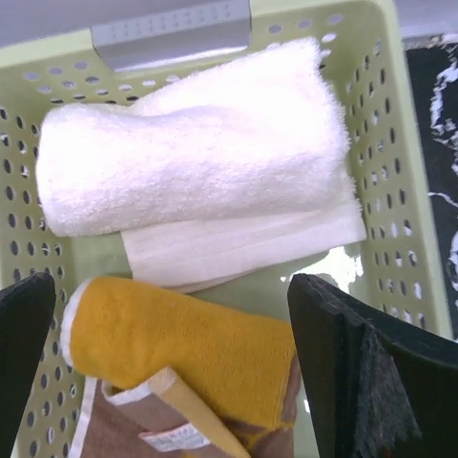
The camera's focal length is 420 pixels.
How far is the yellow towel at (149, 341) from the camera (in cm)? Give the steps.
True size ≈ 12.8 cm
Edge pixels: (64, 318), (289, 379)
Size in the image = √((289 - 64)² + (379 - 318)²) = 233 px
Distance = focal length · true size / size in the image = 420 · 12.8 / 233 = 23.1 cm
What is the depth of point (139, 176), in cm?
21.6
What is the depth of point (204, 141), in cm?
21.4
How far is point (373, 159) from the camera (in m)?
0.223
